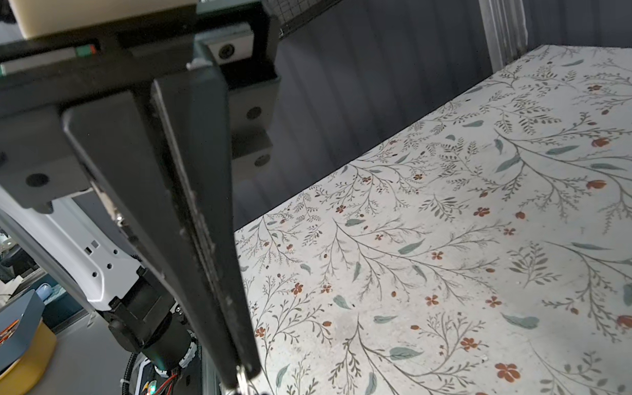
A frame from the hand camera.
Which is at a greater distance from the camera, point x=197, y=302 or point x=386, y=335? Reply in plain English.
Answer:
I'd go with point x=386, y=335.
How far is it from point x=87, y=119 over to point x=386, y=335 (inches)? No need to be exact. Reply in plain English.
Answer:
Approximately 14 inches.
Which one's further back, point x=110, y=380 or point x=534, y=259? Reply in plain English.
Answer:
Point x=110, y=380 is deeper.
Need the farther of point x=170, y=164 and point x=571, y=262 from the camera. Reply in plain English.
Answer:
My answer is point x=571, y=262.
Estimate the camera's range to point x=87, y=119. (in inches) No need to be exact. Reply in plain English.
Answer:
Depth: 3 inches.
